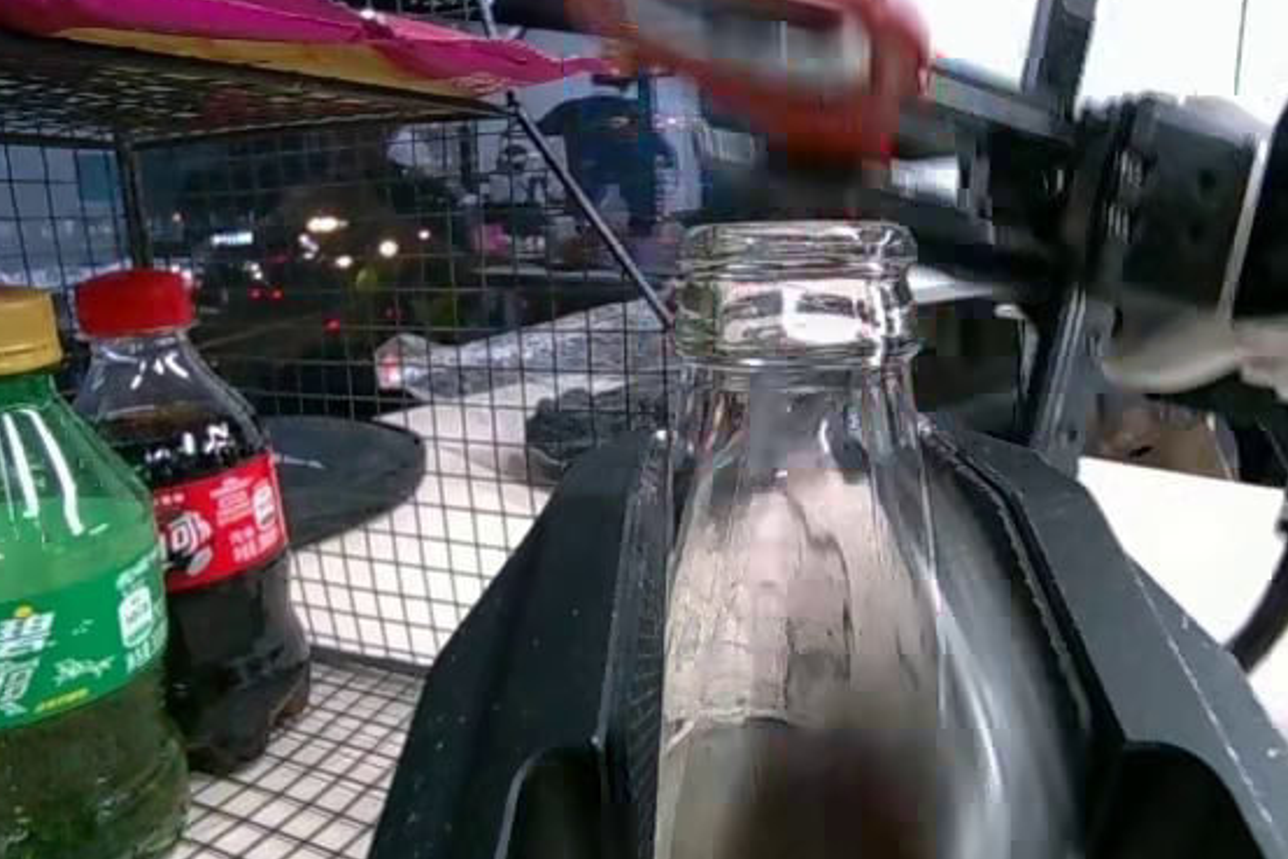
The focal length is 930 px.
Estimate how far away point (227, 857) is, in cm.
25.8
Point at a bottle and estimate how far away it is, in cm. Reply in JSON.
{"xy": [150, 394], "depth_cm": 27.6}
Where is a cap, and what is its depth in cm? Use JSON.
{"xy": [10, 322], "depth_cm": 21.3}
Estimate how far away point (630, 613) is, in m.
0.07
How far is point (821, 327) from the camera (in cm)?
9.0
